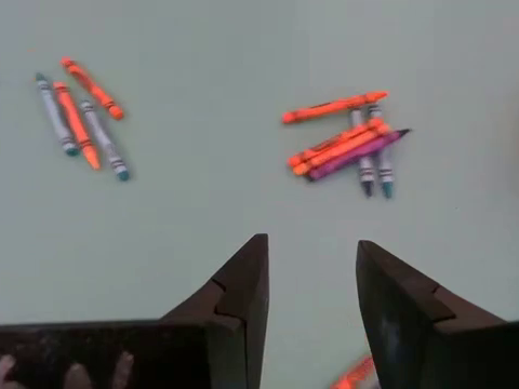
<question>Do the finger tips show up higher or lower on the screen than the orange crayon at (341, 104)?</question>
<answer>The finger tips are lower in the camera image.</answer>
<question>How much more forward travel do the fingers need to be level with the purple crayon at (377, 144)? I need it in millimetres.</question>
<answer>Still 182 millimetres.</answer>
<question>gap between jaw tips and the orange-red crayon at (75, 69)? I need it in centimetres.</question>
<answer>The orange-red crayon at (75, 69) is 30.8 centimetres away.</answer>
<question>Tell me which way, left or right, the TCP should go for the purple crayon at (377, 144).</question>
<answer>I'd say right.</answer>
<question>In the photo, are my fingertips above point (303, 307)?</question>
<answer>Yes.</answer>
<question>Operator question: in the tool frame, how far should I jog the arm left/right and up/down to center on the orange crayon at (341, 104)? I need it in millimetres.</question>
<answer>The gripper should go 38 millimetres to the right and 24 millimetres up.</answer>
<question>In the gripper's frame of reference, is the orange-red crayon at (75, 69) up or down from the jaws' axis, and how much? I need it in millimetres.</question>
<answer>The gripper should go 53 millimetres up.</answer>
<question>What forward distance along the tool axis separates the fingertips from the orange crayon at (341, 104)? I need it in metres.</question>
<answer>About 0.211 metres.</answer>
